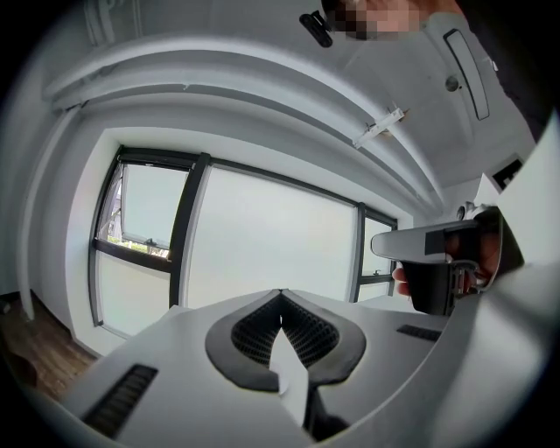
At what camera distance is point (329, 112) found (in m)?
0.63

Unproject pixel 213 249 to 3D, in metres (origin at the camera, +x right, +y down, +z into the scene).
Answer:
(-0.499, 0.183, 0.917)

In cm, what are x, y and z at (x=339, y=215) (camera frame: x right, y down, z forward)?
(62.6, -10.3, 133.4)

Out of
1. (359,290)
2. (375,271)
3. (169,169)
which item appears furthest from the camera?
(375,271)

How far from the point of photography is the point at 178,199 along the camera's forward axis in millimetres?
893

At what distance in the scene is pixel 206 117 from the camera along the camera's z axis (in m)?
0.66

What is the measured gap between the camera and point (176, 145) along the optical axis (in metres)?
0.76

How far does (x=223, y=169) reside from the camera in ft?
3.24

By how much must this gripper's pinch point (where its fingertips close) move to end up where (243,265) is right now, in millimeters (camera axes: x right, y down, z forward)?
(-289, 258, 869)

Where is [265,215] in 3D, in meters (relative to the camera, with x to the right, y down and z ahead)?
(-0.119, -0.079, 1.073)

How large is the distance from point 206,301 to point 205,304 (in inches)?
0.94

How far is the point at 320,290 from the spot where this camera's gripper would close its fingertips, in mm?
1276

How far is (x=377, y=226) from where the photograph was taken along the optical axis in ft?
4.89

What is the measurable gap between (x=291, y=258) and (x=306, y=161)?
77.9cm

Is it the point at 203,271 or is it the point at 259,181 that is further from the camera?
the point at 259,181

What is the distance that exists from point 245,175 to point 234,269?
2.496ft

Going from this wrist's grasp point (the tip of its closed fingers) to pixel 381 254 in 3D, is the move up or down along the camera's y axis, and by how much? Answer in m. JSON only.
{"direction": "up", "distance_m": 0.024}

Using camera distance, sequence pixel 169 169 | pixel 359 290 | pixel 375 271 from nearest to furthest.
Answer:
pixel 169 169
pixel 359 290
pixel 375 271

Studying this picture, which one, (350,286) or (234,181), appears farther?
(350,286)

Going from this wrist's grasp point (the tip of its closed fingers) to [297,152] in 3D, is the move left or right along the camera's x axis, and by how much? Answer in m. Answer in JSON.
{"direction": "right", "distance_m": 0.115}

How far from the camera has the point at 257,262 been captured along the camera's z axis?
1017 millimetres

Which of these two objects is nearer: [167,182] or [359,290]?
[167,182]

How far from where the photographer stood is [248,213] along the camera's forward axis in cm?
103.1

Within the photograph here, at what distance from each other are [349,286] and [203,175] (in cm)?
175.4

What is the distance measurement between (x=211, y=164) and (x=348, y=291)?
5.968 feet

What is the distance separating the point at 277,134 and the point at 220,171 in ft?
1.74

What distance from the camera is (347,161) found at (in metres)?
1.01
